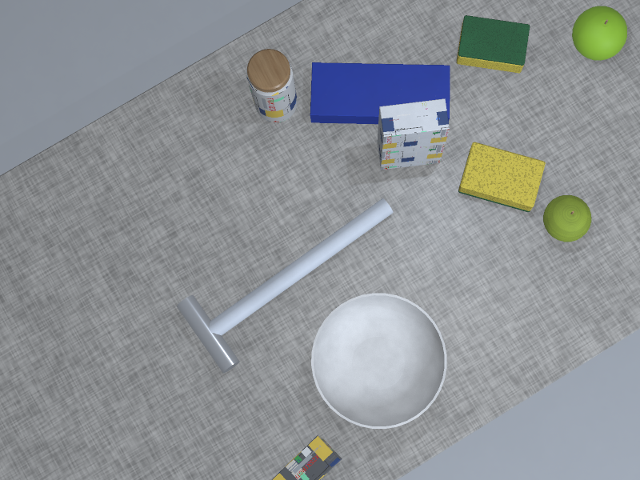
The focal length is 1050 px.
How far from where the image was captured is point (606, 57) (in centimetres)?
144.4

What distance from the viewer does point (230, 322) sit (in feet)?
4.61

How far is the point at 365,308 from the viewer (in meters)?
1.40

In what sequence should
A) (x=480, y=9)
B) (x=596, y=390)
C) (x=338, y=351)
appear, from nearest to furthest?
(x=338, y=351), (x=480, y=9), (x=596, y=390)

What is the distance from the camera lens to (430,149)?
4.548 feet

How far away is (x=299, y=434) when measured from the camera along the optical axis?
139.5 centimetres

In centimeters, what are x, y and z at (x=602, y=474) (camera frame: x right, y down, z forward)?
(58.5, 48.7, 218.6)

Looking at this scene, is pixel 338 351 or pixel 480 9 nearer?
pixel 338 351

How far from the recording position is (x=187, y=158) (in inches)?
58.07

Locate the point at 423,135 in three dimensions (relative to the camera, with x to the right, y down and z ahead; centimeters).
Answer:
(13.0, -13.1, 132.2)

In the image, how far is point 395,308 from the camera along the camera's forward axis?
1.40 m

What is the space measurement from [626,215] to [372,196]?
346mm

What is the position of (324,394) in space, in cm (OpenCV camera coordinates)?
(0.6, 19.9, 136.2)

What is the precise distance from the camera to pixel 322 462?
123.8cm

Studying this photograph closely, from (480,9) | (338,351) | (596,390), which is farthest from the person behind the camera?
(596,390)

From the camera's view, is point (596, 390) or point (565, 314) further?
point (596, 390)

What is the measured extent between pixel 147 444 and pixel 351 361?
0.960 ft

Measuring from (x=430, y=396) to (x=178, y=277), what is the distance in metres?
0.38

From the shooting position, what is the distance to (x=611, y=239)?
4.697 ft

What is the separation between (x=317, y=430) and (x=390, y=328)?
0.17 m

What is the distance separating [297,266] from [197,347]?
17.4cm

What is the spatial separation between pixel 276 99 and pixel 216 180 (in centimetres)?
15.9
